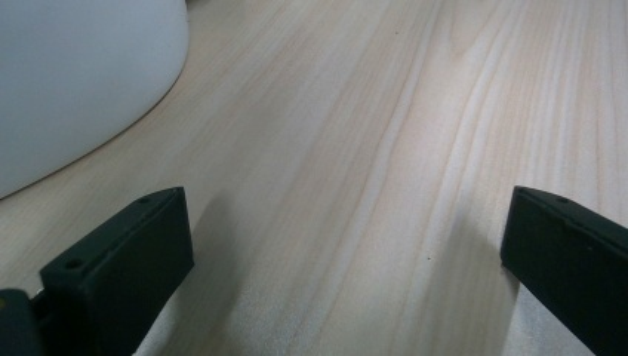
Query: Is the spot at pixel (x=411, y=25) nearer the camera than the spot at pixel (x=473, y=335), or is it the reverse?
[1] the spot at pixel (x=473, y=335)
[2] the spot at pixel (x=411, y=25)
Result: [1]
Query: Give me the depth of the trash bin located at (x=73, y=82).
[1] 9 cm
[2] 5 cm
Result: [1]
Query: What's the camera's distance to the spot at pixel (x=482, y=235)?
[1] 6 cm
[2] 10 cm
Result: [2]
